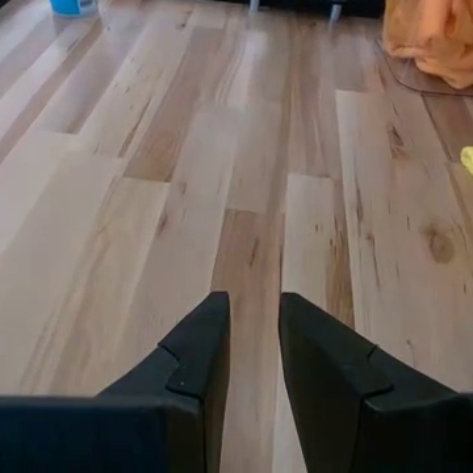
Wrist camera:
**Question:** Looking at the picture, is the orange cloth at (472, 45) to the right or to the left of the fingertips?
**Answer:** right

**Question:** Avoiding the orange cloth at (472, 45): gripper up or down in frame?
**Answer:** down

